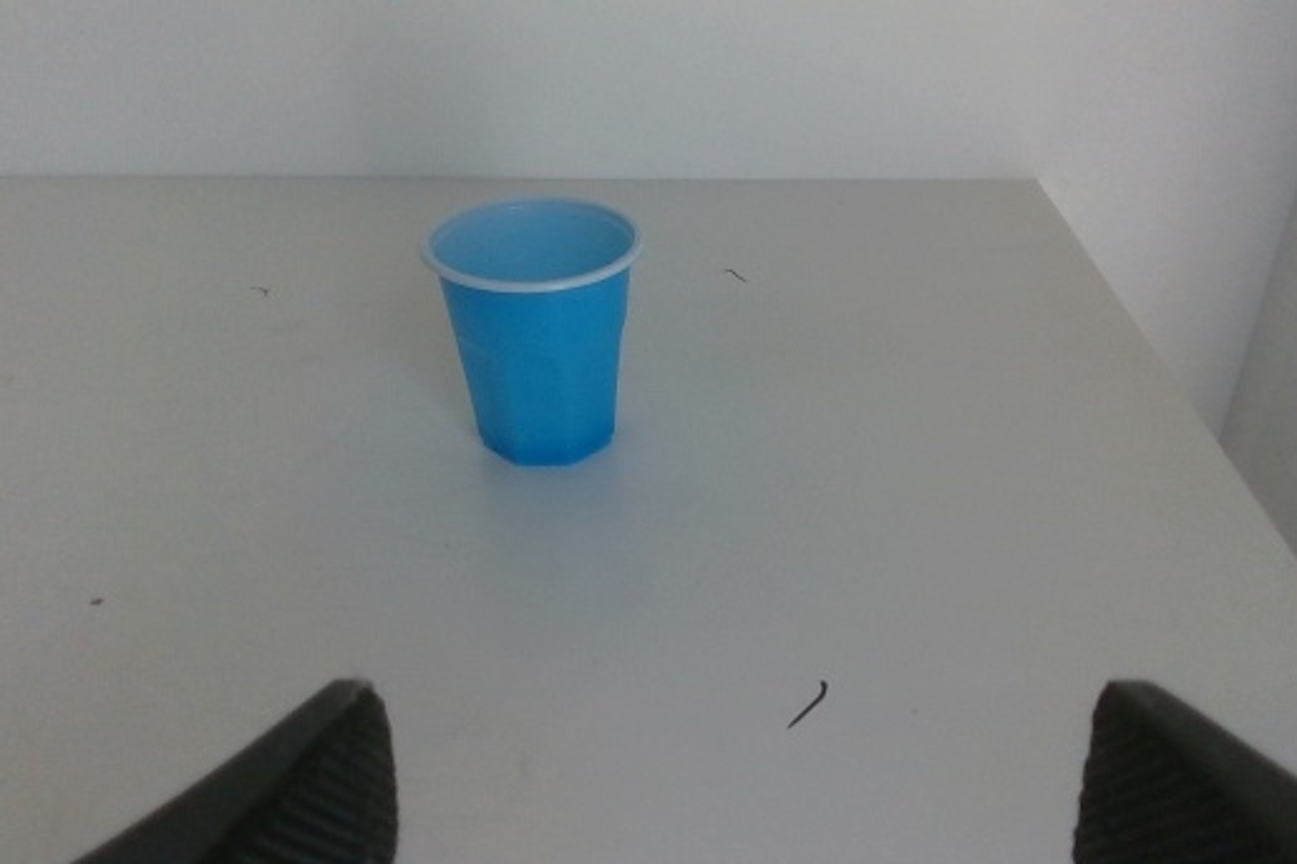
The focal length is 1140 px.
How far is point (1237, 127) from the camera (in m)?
0.630
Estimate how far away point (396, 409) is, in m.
0.434
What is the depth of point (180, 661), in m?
0.324
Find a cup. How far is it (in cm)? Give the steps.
Position in the image: (530, 255)
Opposite edges: (532, 200), (532, 464)
Size in pixels = 464 − 200 = 264 px
True size ≈ 9.3 cm
Depth = focal length × true size / size in pixels = 1140 × 9.3 / 264 = 40.2 cm
